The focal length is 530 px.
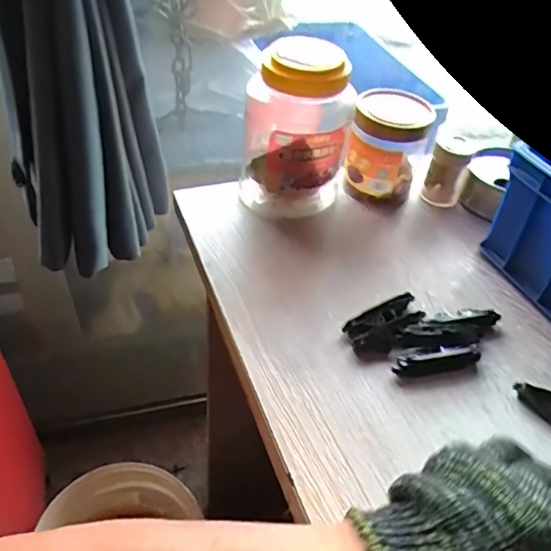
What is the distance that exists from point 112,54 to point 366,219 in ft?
1.09

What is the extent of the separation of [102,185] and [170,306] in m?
0.77

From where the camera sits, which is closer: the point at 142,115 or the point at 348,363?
the point at 348,363

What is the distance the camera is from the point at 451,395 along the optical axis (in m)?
0.45

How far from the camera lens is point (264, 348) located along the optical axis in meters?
0.46

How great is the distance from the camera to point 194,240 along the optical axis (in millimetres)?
567

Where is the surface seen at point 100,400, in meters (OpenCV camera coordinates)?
(-0.467, 0.335, 1.429)

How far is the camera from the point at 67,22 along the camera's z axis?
0.48 metres

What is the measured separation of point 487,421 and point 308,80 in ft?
1.13

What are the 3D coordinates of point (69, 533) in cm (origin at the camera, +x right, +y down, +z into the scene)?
(-11.6, 14.6, 30.2)

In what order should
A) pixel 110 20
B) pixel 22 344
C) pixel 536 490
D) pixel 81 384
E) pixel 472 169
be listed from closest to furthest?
pixel 536 490 → pixel 110 20 → pixel 472 169 → pixel 22 344 → pixel 81 384

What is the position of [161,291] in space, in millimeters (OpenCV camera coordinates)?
(-284, 39, 1334)

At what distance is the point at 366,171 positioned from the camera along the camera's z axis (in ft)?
2.01

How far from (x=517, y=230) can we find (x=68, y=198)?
0.48 metres

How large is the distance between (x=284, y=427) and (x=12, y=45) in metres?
0.45

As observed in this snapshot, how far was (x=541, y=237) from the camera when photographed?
495 millimetres

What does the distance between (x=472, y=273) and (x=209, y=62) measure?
695 mm

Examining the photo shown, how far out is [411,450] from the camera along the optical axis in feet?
1.35

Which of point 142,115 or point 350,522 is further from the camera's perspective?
point 142,115

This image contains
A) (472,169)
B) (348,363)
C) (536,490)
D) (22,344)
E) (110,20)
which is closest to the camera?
(536,490)

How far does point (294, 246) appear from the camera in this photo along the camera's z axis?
1.915 ft

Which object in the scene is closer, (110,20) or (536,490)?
(536,490)

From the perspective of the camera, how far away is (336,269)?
0.56m
